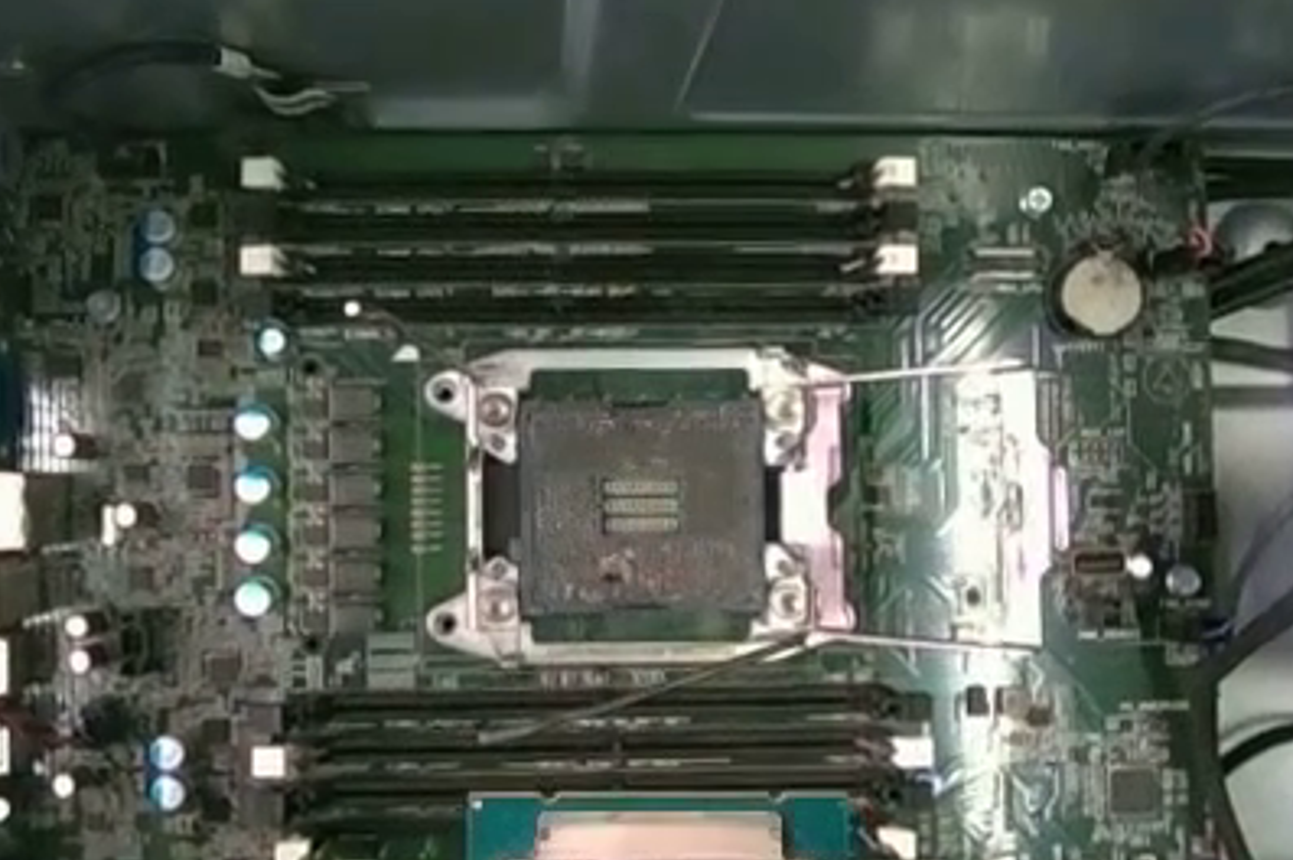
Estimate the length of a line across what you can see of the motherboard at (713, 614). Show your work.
Actual size ≈ 28.5 cm
Edge pixels: (38, 610), (1204, 618)
Apparent size = √((1204 - 38)² + (618 - 610)²) = 1166 px
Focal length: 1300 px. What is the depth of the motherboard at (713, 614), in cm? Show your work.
Depth = focal length × actual size / apparent size = 1300 × 28.5 / 1166 = 31.8 cm
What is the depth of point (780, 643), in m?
0.31
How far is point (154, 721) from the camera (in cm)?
31.0
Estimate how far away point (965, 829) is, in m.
0.32
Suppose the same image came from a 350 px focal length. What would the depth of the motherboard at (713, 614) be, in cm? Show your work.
Depth = focal length × actual size / apparent size = 350 × 28.5 / 1166 = 8.6 cm
